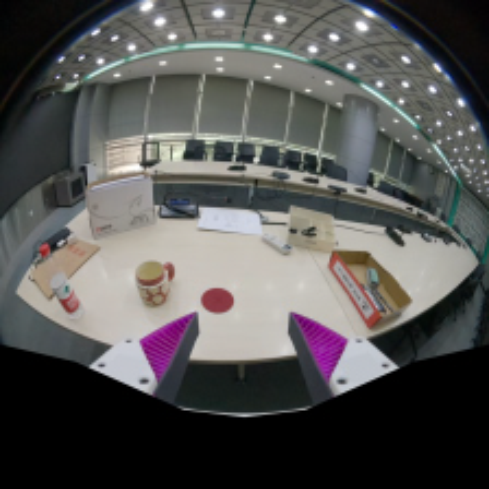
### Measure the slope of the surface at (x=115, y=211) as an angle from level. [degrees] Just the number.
89

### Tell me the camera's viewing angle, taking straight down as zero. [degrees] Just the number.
58

